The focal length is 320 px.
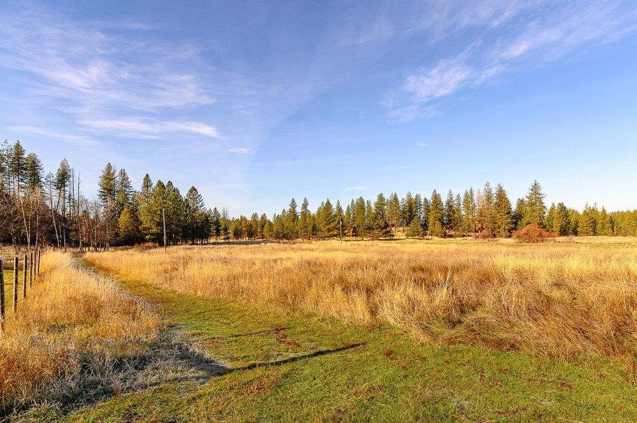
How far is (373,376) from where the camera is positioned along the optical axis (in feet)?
14.2

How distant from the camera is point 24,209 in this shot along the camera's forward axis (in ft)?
127

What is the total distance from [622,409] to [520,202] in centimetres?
8294

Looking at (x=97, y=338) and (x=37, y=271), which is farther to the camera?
(x=37, y=271)

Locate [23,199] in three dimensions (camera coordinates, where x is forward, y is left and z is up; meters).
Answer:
(40.73, 37.31, 1.18)

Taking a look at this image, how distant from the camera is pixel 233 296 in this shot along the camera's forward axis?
10267mm

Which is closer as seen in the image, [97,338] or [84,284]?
[97,338]

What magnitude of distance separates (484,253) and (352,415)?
1998 cm

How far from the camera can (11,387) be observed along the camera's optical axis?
144 inches

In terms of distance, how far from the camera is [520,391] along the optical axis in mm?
3798

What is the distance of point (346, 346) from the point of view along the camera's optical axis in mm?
5664

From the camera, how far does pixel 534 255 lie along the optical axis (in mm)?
15561

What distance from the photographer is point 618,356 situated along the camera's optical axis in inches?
182

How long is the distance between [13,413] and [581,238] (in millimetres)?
70733

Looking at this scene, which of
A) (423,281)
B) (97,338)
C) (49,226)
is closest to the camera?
(97,338)

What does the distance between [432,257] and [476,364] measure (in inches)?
525

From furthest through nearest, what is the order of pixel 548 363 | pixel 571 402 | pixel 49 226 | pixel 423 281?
pixel 49 226, pixel 423 281, pixel 548 363, pixel 571 402

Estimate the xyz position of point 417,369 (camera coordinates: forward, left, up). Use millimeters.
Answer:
(4556, -1477, -2379)

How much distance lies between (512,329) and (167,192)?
58.6 m

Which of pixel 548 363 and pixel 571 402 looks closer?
pixel 571 402

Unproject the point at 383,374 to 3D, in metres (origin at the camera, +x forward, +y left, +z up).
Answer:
(4.37, -0.93, -2.37)

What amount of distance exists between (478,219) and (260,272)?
67.7 meters

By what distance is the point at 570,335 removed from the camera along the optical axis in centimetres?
521
